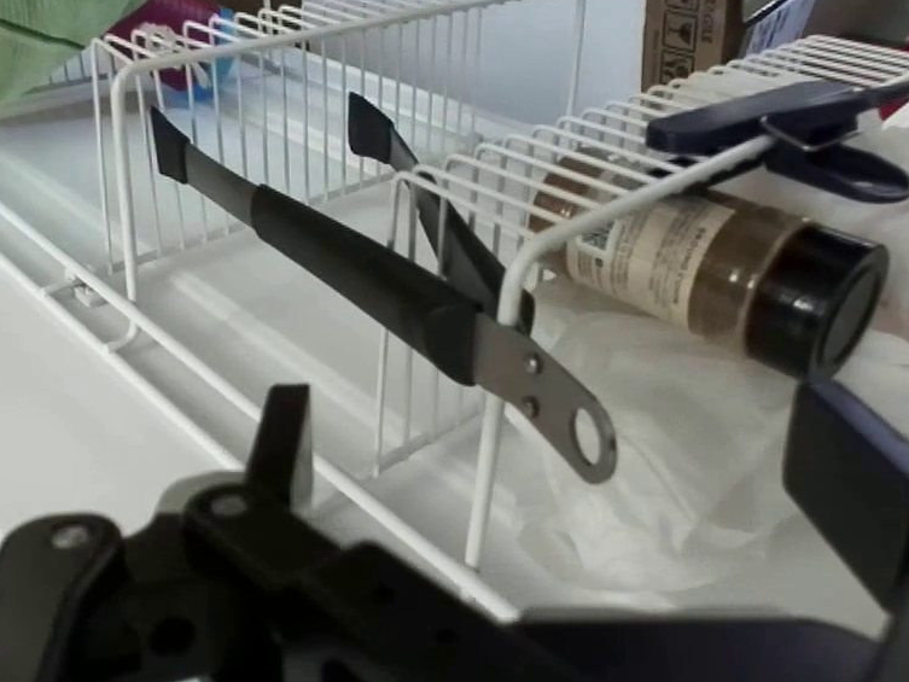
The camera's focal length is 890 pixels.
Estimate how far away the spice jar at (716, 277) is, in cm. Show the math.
True span ≈ 4.2 cm
Edge pixels: (696, 334), (744, 201)
Span in pixels = √((744 - 696)² + (334 - 201)²) = 141 px
Distance = focal length × true span / span in pixels = 890 × 4.2 / 141 = 26.5 cm
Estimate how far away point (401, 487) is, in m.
0.307
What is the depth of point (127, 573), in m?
0.109
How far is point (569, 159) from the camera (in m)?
0.295
